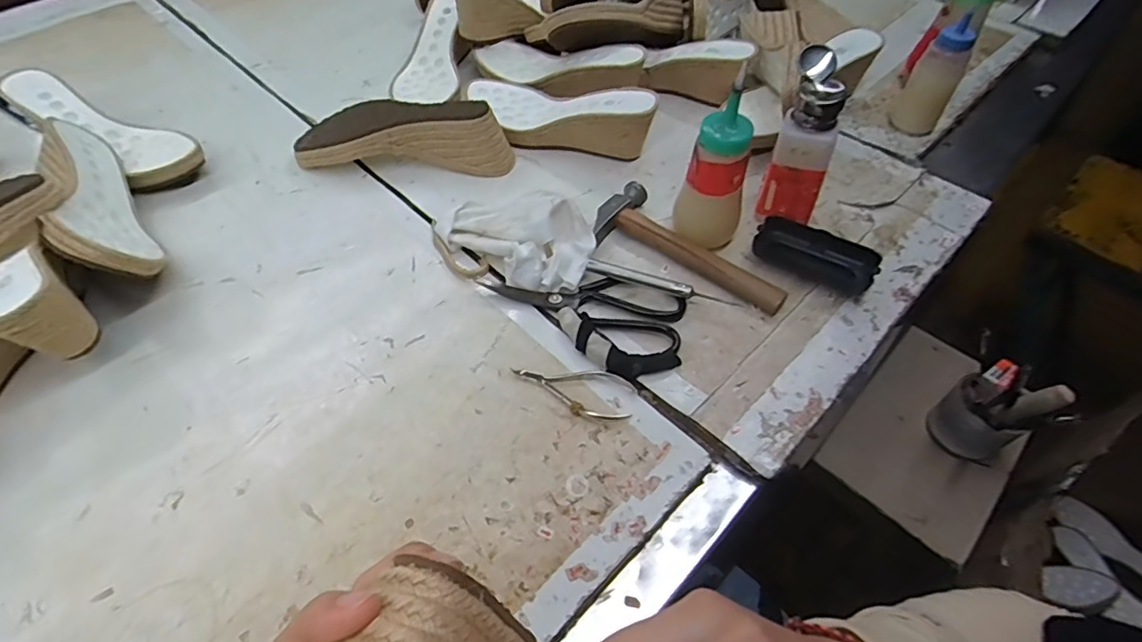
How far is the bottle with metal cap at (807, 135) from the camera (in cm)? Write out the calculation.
Endpoints: (832, 50), (783, 218)
Real size ≈ 16.8 cm
Size in the image = √((832 - 783)² + (218 - 50)²) = 175 px
Focal length ≈ 560 px
Distance from the camera = focal length · real size / size in the image = 560 · 16.8 / 175 = 53.8 cm
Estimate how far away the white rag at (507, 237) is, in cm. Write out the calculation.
Endpoints: (437, 221), (579, 285)
Real size ≈ 15.3 cm
Size in the image = √((579 - 437)² + (285 - 221)²) = 156 px
Distance from the camera = focal length · real size / size in the image = 560 · 15.3 / 156 = 54.9 cm
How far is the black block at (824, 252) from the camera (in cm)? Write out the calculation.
Endpoints: (756, 233), (874, 280)
Real size ≈ 12.3 cm
Size in the image = √((874 - 756)² + (280 - 233)²) = 127 px
Distance from the camera = focal length · real size / size in the image = 560 · 12.3 / 127 = 54.2 cm
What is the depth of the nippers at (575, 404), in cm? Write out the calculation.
Endpoints: (519, 377), (624, 379)
Real size ≈ 8.7 cm
Size in the image = √((624 - 519)² + (379 - 377)²) = 105 px
Distance from the camera = focal length · real size / size in the image = 560 · 8.7 / 105 = 46.4 cm
